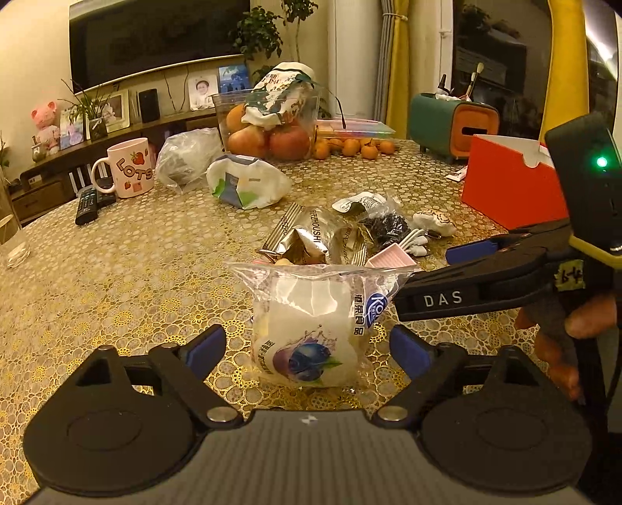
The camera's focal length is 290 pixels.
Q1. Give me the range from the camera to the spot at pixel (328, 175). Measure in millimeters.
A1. Around 485mm

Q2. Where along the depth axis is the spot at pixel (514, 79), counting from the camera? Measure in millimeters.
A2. Around 1622mm

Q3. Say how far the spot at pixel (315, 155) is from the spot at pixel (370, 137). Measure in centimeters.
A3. Around 15.0cm

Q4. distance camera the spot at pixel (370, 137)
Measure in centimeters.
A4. Around 60.3cm

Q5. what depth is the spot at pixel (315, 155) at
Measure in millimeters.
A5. Around 551mm

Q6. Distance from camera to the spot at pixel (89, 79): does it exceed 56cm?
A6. Yes

